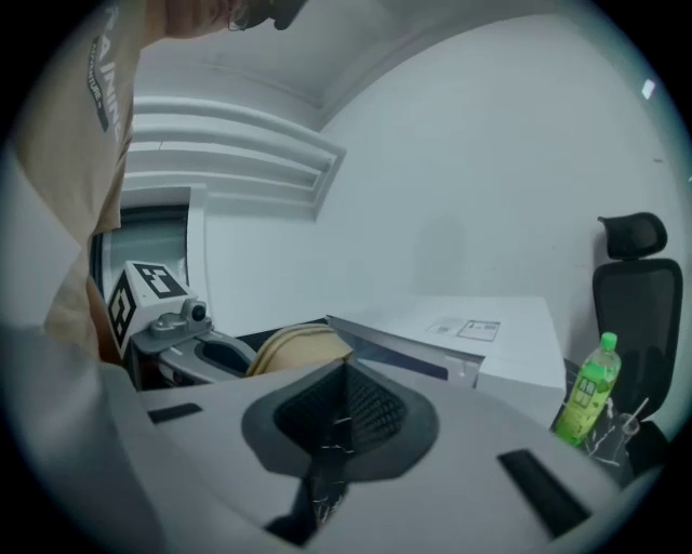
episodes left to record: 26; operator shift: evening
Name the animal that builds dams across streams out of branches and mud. The beaver
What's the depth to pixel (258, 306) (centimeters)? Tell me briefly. The z-distance from the camera to pixel (258, 306) is 114.6 centimeters.
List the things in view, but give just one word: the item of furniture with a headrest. Chair
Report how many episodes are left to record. 26 episodes
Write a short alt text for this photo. Fisheye gripper view of a white-walled room
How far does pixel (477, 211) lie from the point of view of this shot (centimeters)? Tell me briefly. Judging by eye, pixel (477, 211) is 58.2 centimeters from the camera.
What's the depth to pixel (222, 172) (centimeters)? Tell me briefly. The camera is separated from pixel (222, 172) by 96.3 centimeters.
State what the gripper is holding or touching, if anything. The gripper does not appear to be holding anything.
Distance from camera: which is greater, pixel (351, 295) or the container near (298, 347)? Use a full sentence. Of pixel (351, 295) and the container near (298, 347), the more distant from the viewpoint is pixel (351, 295).
